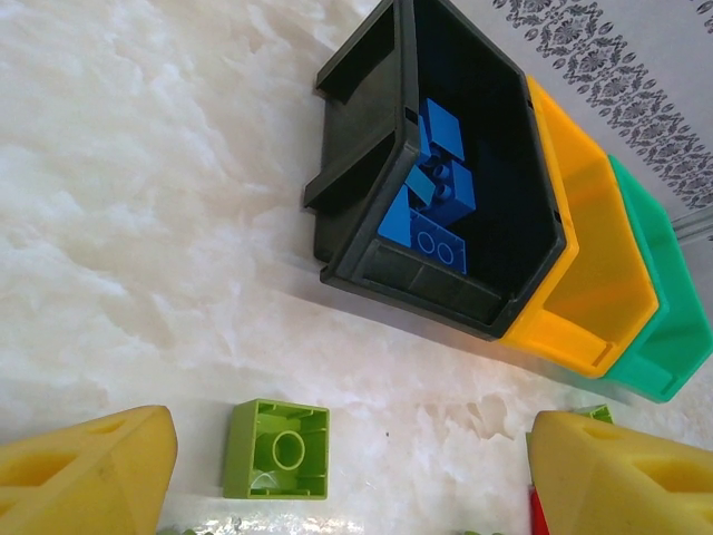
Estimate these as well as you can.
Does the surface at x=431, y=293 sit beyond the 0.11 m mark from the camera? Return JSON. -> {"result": true}
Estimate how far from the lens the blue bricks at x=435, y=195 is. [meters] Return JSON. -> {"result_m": 0.270}
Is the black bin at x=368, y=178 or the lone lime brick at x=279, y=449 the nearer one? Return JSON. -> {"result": "lone lime brick"}
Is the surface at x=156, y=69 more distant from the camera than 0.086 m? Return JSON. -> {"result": true}
